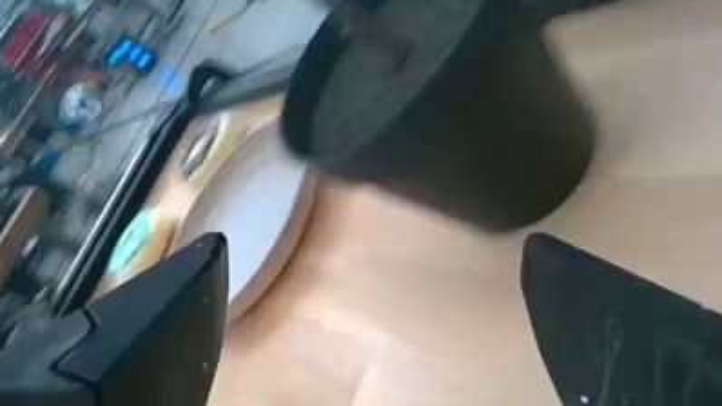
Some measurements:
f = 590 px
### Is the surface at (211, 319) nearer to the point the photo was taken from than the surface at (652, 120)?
Yes

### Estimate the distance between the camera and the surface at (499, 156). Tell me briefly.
I'd say 22.7 cm.

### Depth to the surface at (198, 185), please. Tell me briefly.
62.0 cm.

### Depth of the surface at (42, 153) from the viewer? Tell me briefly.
Estimated at 332.7 cm.

